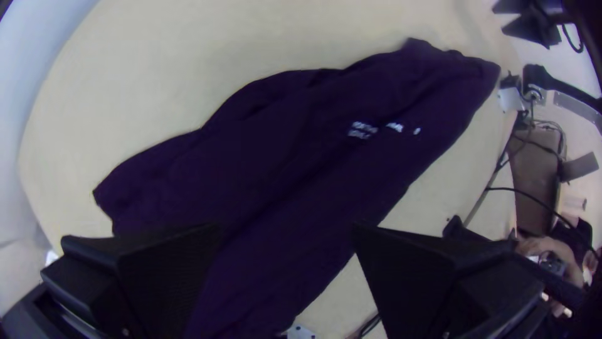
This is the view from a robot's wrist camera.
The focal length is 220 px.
What is the direct line distance between the point at (320, 72) and the point at (189, 104) (m)? Roughly is fine. Leave out the unit. Answer: 0.16
What's the depth to the point at (189, 104) (m)? Roughly is fine. Leave out the unit. Answer: 0.23
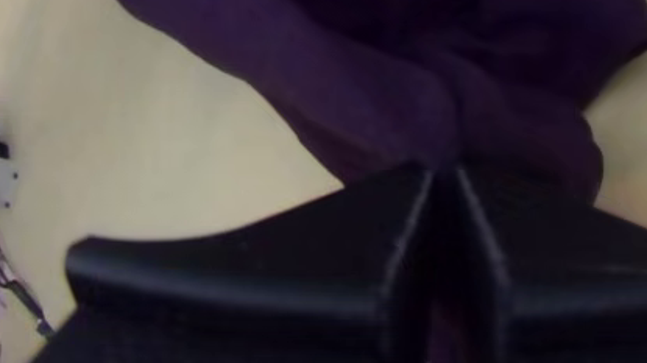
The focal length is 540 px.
What is the direct line distance between the point at (200, 78) and the point at (114, 95) (m)? Roughly is fine. Leave out the unit. Answer: 0.11
What's the depth to the point at (212, 120) (m)? Roughly is fine. Leave out the unit. Answer: 0.40
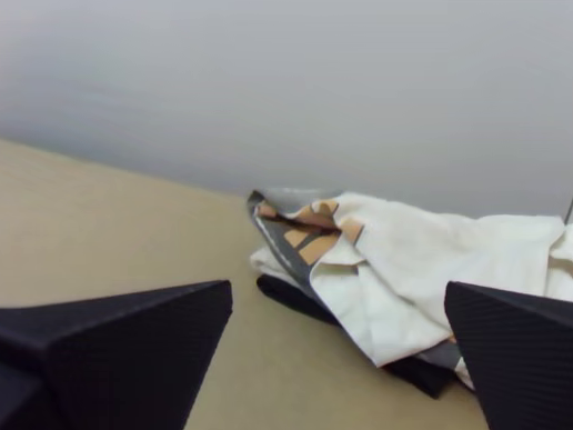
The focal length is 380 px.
What is the direct line distance between the point at (267, 139) and the point at (439, 409) (m)? Roughly is fine. Leave out the unit. Answer: 0.46
What's the depth to the point at (451, 389) (m)? Roughly is fine. Leave out the unit. Answer: 0.26
